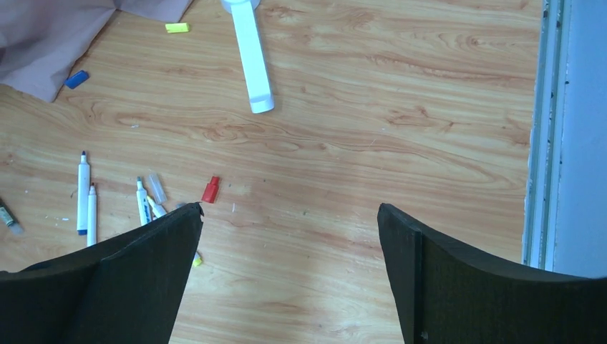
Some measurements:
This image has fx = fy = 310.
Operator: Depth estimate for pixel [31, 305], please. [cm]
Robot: 5.7 cm
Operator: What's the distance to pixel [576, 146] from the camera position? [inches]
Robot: 15.4 in
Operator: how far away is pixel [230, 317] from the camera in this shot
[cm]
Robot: 37.5 cm
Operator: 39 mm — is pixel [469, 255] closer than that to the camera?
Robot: No
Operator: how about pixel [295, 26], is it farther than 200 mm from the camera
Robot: Yes
